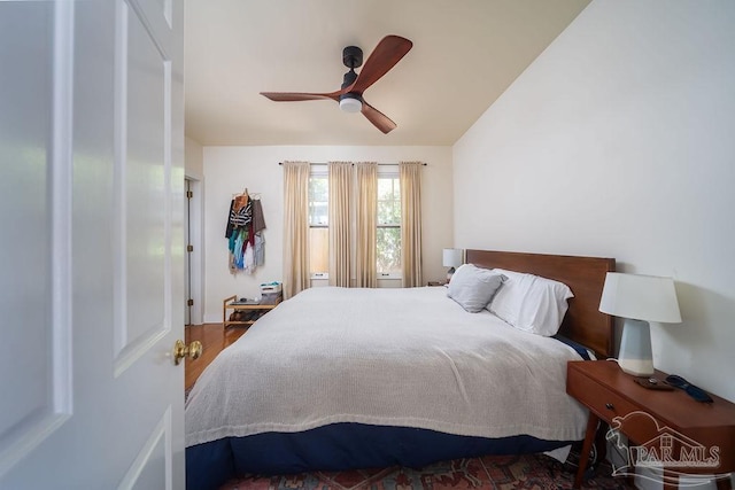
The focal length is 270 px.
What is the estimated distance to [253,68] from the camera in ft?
7.11

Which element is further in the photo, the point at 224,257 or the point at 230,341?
the point at 224,257

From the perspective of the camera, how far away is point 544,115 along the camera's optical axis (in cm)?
202

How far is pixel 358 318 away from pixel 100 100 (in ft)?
5.46

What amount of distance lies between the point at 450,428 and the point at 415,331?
51cm

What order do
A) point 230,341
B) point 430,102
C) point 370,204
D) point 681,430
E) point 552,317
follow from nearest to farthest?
point 681,430, point 552,317, point 430,102, point 230,341, point 370,204

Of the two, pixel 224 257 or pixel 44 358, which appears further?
pixel 224 257

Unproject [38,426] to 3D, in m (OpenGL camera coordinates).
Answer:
(-0.38, -0.21, -0.31)

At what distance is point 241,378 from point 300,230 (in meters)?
2.64

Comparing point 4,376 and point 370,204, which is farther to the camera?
point 370,204

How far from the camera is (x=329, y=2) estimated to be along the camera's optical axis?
161 cm

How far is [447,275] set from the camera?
3.70 metres

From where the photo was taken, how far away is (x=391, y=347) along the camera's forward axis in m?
1.43

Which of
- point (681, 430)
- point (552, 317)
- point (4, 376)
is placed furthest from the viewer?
point (552, 317)

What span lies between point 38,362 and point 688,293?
6.44 ft

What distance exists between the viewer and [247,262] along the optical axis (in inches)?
148

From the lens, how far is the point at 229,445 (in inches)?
51.1

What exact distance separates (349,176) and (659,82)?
300 cm

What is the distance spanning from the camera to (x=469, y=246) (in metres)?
3.39

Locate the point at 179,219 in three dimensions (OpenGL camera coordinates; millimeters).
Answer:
(-539, 72, -764)

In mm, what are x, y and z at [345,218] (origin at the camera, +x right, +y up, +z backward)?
(-315, 371, -3744)

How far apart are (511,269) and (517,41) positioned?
1.72 m

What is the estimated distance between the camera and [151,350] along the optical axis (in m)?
0.60
